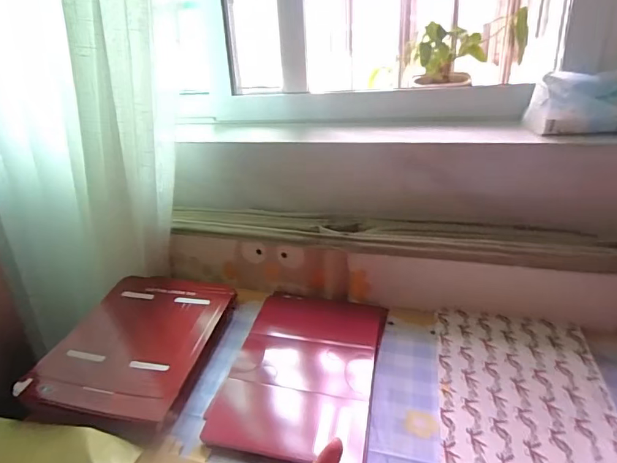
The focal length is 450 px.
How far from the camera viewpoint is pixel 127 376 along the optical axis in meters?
0.673

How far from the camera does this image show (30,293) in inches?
35.44

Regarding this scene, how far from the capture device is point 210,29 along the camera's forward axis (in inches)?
30.26

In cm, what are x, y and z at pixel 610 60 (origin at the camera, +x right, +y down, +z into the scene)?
(44.4, -25.6, 70.9)

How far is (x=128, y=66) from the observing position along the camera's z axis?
0.615m

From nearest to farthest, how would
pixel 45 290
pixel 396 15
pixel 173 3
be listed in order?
pixel 173 3 < pixel 45 290 < pixel 396 15

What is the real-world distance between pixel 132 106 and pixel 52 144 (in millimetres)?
243

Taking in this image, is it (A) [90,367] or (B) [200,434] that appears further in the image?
(A) [90,367]

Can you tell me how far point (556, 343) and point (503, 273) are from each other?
109 mm

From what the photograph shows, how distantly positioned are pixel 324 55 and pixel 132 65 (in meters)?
0.539

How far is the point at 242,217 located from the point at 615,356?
531 mm

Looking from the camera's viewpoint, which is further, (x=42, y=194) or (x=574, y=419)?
(x=42, y=194)

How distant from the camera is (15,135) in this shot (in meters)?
0.720

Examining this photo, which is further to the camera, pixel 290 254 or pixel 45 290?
pixel 45 290

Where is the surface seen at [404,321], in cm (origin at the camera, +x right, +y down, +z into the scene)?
(13.4, 12.7, 67.1)

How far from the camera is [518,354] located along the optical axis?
1.978 ft

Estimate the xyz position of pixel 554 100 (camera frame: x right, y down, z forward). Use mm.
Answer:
(336, -184, 654)

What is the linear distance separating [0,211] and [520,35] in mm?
1056

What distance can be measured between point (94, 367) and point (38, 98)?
0.452 meters

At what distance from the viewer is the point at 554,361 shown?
59.0 cm

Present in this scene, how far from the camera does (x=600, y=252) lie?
0.612 meters

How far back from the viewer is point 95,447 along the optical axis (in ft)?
1.567

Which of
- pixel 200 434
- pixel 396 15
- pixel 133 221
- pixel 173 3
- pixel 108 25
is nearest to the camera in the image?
pixel 200 434
